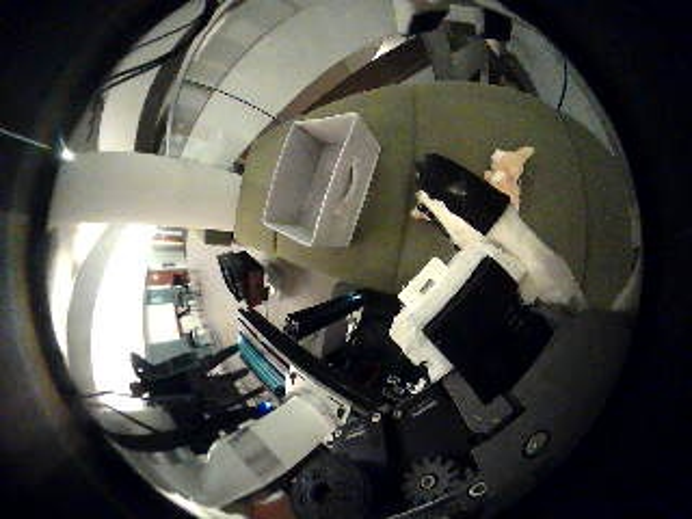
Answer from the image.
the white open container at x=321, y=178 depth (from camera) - 22.1 inches
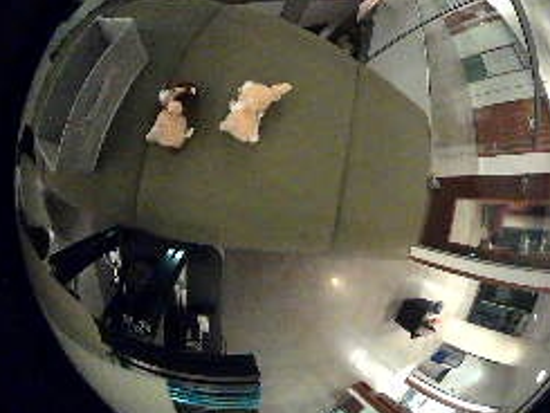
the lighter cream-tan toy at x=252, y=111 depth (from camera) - 12.8 inches
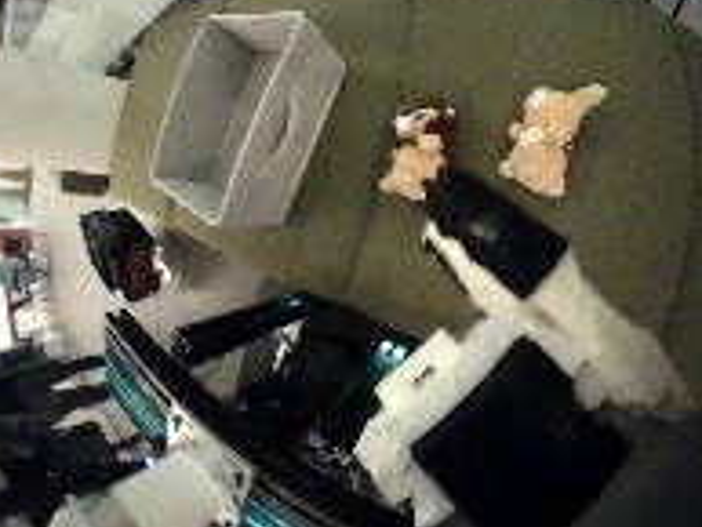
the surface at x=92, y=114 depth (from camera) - 33.8 inches
